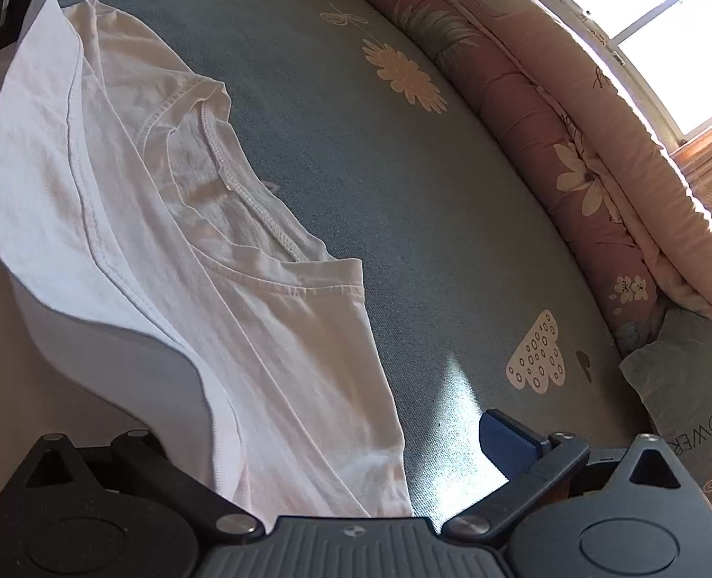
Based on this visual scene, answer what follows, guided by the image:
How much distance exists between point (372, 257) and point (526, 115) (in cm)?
42.7

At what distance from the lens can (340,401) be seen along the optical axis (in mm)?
198

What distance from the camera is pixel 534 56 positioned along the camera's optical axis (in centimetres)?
48.9

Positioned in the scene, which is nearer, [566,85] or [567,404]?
[567,404]

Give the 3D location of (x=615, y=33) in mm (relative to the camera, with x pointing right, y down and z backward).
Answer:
(1368, -1404, -1423)

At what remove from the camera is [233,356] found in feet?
0.576

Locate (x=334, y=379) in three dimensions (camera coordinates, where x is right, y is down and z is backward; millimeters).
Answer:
(-11, 47, -202)

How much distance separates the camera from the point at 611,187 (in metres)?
0.500

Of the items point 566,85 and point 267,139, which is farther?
point 566,85

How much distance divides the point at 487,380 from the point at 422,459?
0.094m

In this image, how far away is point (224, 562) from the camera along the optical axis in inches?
1.76

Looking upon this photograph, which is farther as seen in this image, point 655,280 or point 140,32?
point 655,280

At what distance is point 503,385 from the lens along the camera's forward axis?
0.945ft

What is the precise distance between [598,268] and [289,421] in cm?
51.3

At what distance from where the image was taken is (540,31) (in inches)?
18.29

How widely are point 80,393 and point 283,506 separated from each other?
0.098 meters

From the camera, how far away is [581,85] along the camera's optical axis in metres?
0.460
